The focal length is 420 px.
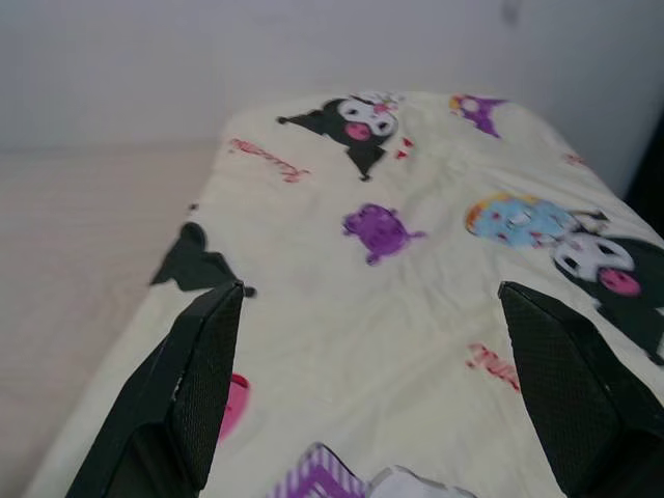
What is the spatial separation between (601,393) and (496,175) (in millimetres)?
636

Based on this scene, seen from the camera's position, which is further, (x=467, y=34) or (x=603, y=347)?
(x=467, y=34)

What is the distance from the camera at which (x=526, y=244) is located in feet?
1.719

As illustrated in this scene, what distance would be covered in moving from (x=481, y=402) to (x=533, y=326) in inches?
11.57

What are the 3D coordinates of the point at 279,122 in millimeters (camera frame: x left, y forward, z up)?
(90, 754, 217)

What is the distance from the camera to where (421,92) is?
2.692ft

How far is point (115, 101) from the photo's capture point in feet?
2.819

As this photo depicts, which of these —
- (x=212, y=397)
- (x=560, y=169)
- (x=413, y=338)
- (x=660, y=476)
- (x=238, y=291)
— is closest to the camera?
(x=660, y=476)

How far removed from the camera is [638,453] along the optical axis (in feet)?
0.216

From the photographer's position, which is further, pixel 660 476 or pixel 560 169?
pixel 560 169

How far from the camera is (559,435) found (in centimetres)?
8.3

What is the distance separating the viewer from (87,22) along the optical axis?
2.602 ft

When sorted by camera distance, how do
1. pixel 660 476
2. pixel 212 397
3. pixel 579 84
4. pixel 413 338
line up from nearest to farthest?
pixel 660 476, pixel 212 397, pixel 413 338, pixel 579 84

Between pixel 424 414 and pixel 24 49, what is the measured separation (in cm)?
96.8

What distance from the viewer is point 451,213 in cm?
58.4

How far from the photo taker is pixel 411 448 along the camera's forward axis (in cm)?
32.3

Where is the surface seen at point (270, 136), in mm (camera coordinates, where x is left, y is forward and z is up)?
(103, 729, 187)

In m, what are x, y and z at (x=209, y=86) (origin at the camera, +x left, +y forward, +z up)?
(0.244, 0.847, 0.318)

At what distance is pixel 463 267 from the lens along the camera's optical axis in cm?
50.0

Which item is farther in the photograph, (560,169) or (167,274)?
(560,169)

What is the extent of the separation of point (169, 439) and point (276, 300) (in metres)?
0.401

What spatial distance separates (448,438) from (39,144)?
1002 millimetres

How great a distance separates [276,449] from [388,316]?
0.172 meters
